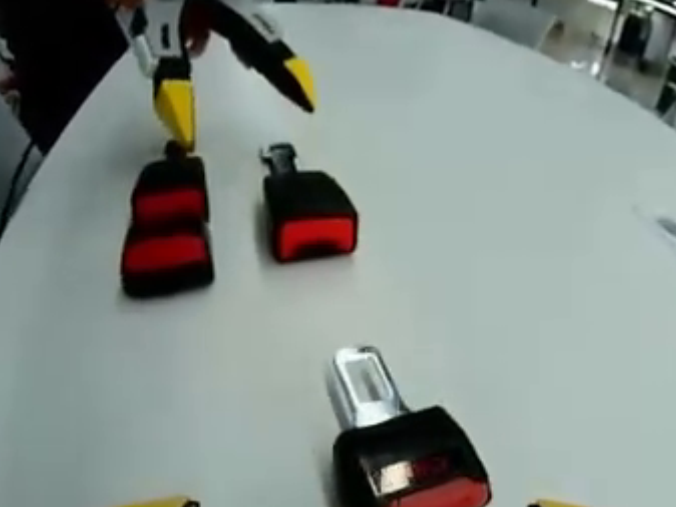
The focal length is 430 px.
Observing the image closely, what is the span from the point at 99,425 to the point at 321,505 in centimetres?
10.9

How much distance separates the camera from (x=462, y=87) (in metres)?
0.63

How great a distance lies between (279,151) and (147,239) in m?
0.17

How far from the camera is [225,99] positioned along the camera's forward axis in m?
0.49

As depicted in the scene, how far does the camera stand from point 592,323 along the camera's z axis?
0.795ft

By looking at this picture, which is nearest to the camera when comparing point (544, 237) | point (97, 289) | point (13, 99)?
point (97, 289)

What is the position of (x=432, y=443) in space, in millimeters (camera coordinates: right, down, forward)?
(35, 70, 144)

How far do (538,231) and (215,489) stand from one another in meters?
0.30

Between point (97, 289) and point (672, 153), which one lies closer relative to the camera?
point (97, 289)

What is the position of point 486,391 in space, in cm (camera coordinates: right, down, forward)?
(7.5, 6.9, 19.8)

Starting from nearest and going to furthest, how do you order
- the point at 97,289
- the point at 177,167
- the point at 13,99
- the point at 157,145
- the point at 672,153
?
the point at 97,289, the point at 177,167, the point at 157,145, the point at 672,153, the point at 13,99

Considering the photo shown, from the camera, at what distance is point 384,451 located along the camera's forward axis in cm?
14.2

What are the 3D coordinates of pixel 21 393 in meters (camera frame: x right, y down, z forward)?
(-0.168, 0.068, 0.169)

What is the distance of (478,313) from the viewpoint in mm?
241

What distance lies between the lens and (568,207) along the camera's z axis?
0.36m

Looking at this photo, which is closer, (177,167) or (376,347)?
(376,347)

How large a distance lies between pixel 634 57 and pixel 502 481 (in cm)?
644.9

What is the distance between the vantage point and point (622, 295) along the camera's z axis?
269 mm

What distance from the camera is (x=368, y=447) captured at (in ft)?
0.47

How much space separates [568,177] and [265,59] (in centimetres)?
33.0

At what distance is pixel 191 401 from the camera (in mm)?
182

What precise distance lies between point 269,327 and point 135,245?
89 millimetres

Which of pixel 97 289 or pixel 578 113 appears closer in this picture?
pixel 97 289
